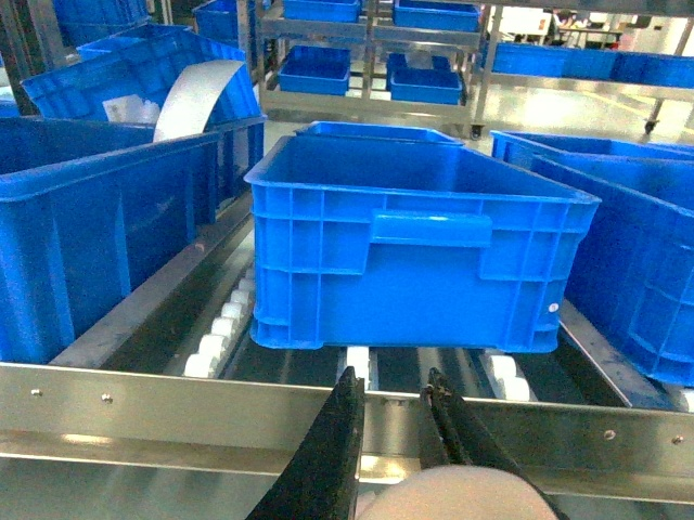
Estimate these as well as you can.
How far is the white sheet located at <194, 99> from me, looking through this camera? Reply in plain English.
67.9 cm.
From where this photo was taken, how far away is pixel <670, 186>? Reply in plain English.
About 74.4 cm from the camera.
Camera distance of pixel <316, 236>? Reply in plain English.
It's roughly 37.2 cm from the lens.
Compare the depth of pixel <330, 403> and pixel <422, 164>; which is closer to the camera? Reply in plain English.
It looks like pixel <330, 403> is nearer.
In three-dimensional space, how far apart are pixel <331, 221> and the white sheet located at <194, 99>? Reply in plain English.
Roughly 45.3 cm.
Can you see whether pixel <331, 221> or pixel <139, 196> is farther from the camera? Reply in plain English.
Pixel <139, 196> lies farther out.
